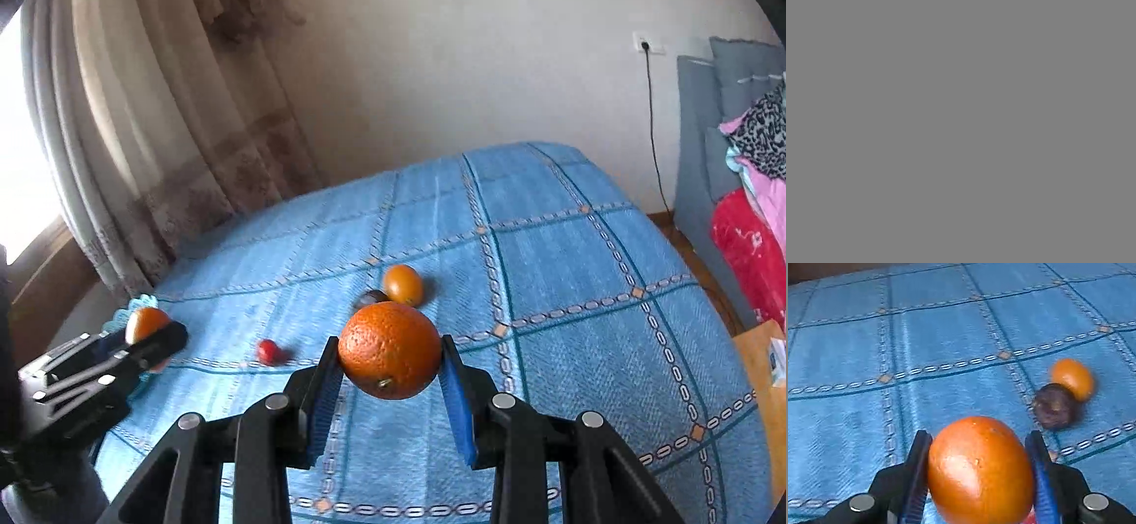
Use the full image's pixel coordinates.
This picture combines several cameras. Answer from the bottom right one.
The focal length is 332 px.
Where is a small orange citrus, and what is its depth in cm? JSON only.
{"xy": [1072, 377], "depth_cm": 28.6}
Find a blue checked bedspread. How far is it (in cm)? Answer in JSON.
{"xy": [851, 356], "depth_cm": 34.8}
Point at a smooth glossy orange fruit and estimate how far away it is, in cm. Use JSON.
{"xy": [980, 476], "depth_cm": 9.1}
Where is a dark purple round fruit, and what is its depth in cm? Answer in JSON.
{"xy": [1055, 407], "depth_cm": 26.7}
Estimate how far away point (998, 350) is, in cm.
35.6
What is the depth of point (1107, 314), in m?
0.397
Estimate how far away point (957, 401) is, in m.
0.302
